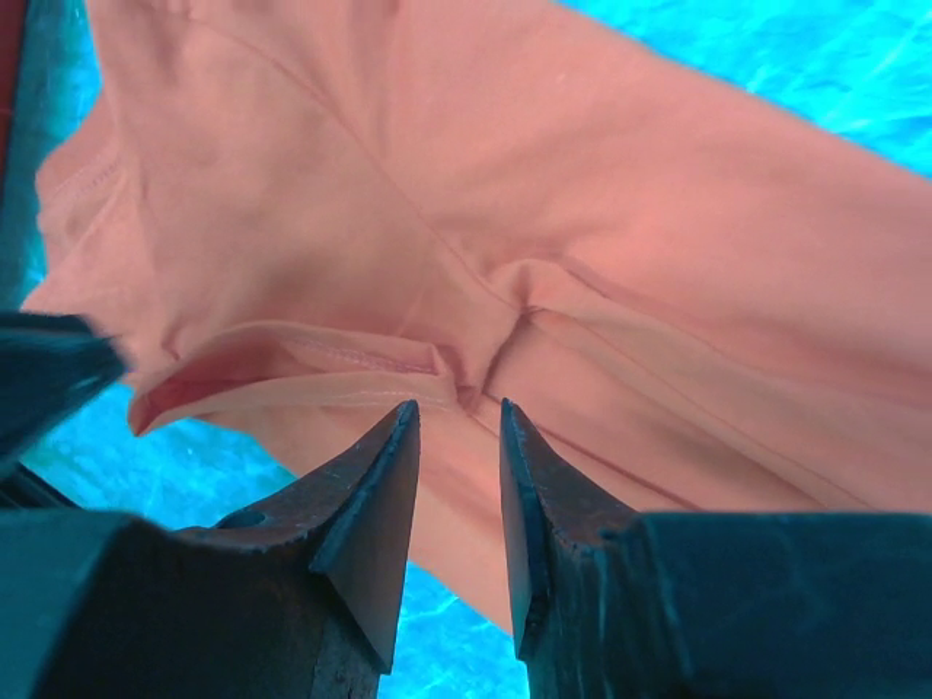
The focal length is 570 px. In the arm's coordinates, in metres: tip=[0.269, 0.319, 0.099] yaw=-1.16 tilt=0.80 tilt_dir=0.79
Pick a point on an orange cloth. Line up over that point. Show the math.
Orange cloth: at (331, 211)
Spot straight below the gripper: (544, 363)
Offset right in the picture ≈ -0.085 m
Offset up in the picture ≈ 0.061 m
Picture right, in the arm's axes = (cos(yaw), sin(yaw)) = (cos(-1.16), sin(-1.16)) = (0.399, -0.917)
Picture up, in the arm's axes = (-sin(yaw), cos(yaw)) = (0.917, 0.399)
Move = offset right · picture right + offset up · picture up = -0.085 · (0.399, -0.917) + 0.061 · (0.917, 0.399) = (0.022, 0.102) m
Goal = tip + move = (0.269, 0.319) + (0.022, 0.102) = (0.291, 0.421) m
Distance to move = √(0.022² + 0.102²) = 0.104 m
Lined up before the move (within 0.02 m)? 0.104 ≥ 0.02, so no
